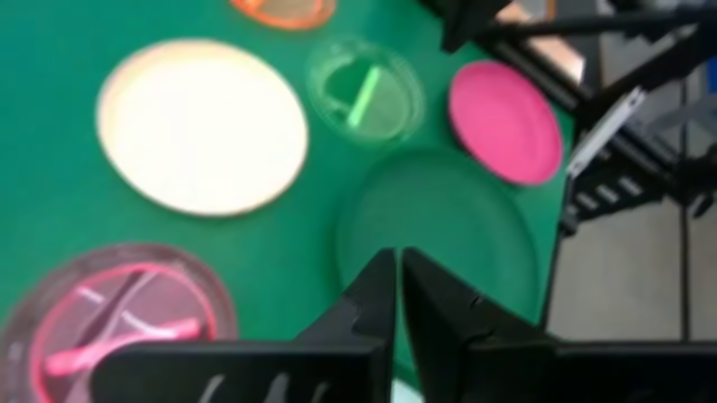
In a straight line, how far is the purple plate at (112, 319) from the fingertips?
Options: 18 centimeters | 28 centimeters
28 centimeters
